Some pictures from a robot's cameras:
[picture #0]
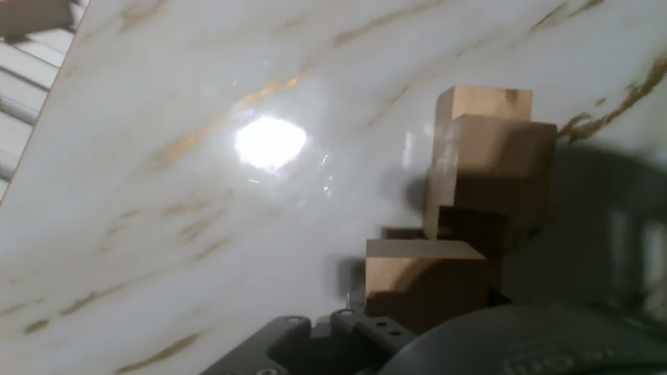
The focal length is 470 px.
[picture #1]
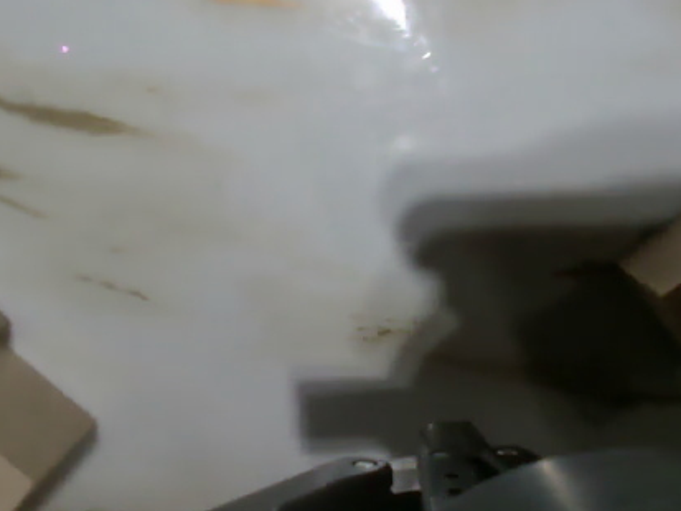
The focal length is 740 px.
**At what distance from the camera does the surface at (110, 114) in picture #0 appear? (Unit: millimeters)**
338

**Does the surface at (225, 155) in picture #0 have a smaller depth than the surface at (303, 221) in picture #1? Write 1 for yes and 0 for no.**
0

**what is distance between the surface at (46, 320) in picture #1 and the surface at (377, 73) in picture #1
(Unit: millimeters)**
153

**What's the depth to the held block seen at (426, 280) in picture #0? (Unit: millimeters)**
172

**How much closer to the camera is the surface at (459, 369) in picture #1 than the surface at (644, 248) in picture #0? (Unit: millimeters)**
75

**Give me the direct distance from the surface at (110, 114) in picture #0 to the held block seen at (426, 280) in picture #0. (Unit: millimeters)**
270

